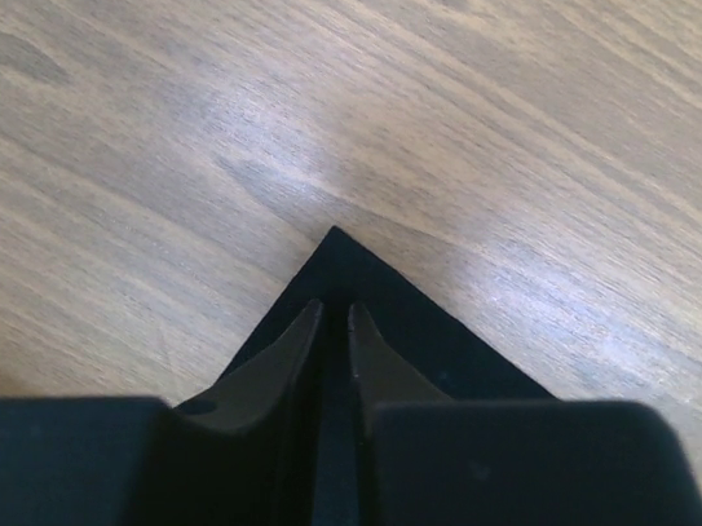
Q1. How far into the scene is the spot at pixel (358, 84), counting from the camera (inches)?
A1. 6 inches.

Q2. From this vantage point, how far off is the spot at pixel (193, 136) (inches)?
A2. 6 inches.

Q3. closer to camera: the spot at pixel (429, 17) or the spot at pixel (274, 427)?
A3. The spot at pixel (274, 427).

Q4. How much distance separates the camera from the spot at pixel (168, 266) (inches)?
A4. 6 inches.

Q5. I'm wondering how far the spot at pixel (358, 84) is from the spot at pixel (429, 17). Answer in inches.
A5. 1 inch.

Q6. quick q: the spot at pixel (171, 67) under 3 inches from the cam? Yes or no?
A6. No.

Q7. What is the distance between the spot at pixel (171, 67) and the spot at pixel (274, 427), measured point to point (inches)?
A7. 5 inches.

